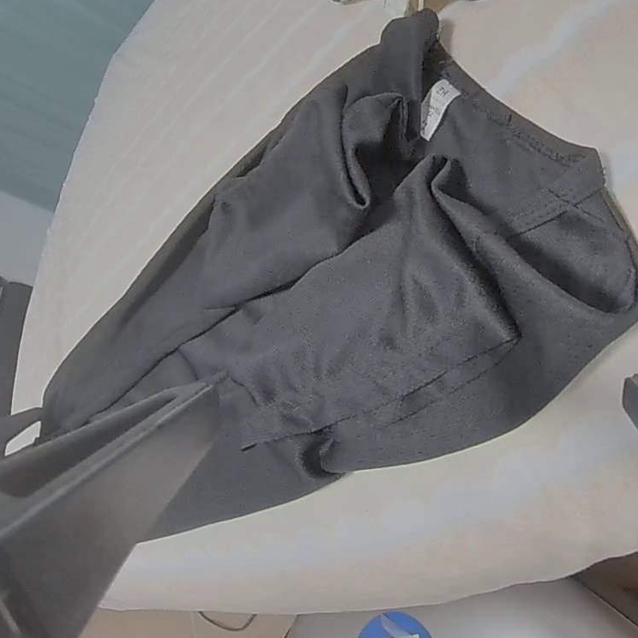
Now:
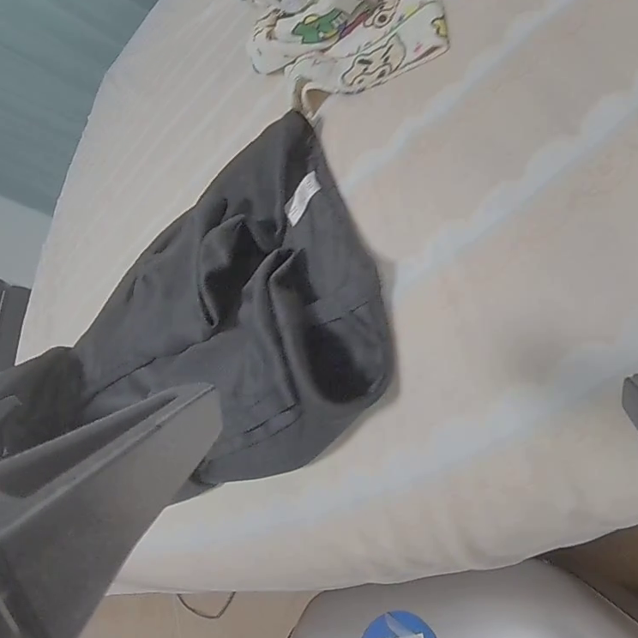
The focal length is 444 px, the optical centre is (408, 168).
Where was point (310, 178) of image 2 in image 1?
[444, 85]
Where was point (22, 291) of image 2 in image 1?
[22, 287]
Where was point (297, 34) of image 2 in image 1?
out of view
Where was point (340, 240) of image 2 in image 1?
[510, 141]
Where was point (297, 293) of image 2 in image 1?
[468, 204]
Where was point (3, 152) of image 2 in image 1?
[3, 144]
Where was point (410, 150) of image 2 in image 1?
[586, 38]
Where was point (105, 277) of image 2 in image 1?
[133, 249]
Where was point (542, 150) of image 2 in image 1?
out of view
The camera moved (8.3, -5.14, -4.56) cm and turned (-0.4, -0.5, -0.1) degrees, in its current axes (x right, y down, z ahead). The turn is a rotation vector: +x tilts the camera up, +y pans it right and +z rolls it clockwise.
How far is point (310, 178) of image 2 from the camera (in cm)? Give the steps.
Same point in image 1: (444, 85)
Lens distortion: small
Without the rotation = (444, 85) rotated by (0.4, 0.5, 0.1) degrees = (448, 82)
Disparity in x = 448 - 310 = 138 px
Pixels from centre = 448 - 408 = 40 px
Depth = (focal length · move right - pixels from centre · move ahead) / disparity = (444 · 8.3 - 40 · (-4.56)) / 138 = (3685.2 - (-182.4)) / 138 = 3867.6 / 138 = 28.0 cm
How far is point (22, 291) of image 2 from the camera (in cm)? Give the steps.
Same point in image 1: (22, 287)
Lens distortion: too large to triangulate
Estimated depth ≈ 182.2 cm
